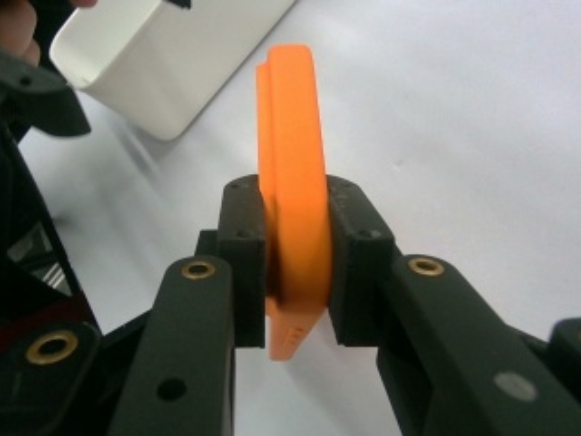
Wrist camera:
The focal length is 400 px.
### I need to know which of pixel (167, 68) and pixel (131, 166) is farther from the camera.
Pixel (131, 166).

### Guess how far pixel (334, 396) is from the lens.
0.222 m.

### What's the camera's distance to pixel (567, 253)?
0.201 m.

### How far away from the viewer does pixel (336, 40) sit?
0.309 m.

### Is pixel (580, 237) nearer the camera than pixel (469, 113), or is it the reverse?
Pixel (580, 237).

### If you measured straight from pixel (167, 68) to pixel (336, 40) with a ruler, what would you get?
0.132 m.

